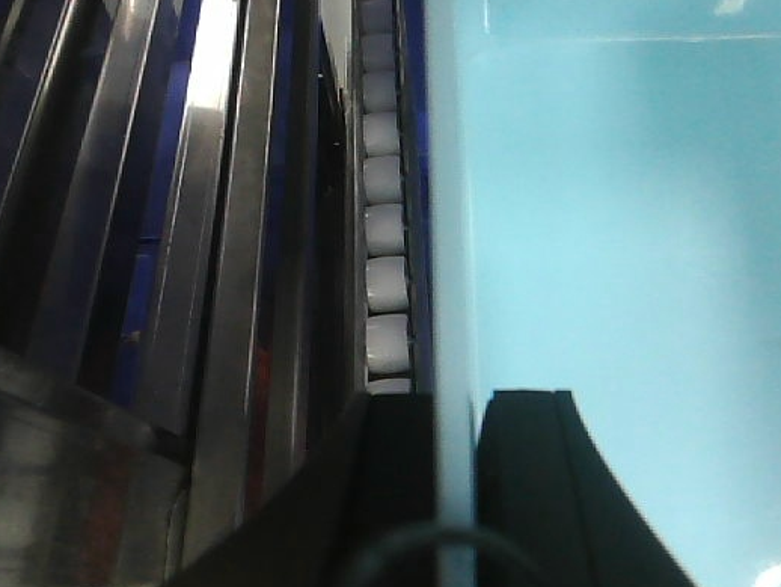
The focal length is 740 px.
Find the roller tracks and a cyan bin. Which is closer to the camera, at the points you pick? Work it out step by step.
Roller tracks: pixel (388, 221), depth ≈ 42.3 cm
Cyan bin: pixel (691, 290), depth ≈ 20.6 cm
Compare the depths: 20.6 < 42.3
Closer to the camera: cyan bin
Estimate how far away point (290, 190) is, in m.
0.412
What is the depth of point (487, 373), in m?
0.238
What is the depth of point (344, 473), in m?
0.086
